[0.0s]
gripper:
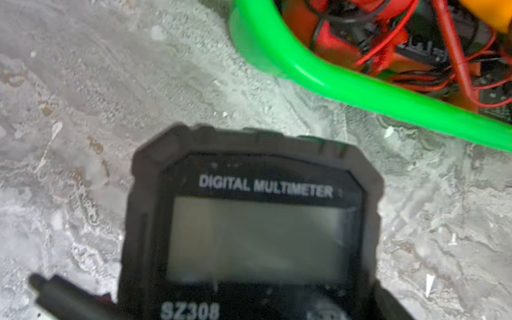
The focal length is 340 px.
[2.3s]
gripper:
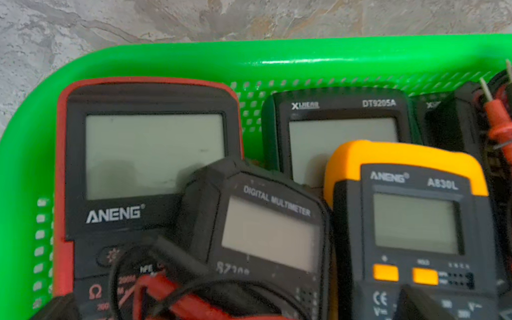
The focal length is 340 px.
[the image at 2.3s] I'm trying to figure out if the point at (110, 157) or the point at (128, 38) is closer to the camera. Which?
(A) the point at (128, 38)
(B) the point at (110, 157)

B

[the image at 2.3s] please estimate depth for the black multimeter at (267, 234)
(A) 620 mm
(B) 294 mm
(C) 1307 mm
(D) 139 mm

D

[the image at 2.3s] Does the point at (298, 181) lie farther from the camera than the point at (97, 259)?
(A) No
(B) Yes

B

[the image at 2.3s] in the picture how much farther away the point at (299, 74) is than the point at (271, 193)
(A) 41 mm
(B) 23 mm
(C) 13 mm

A

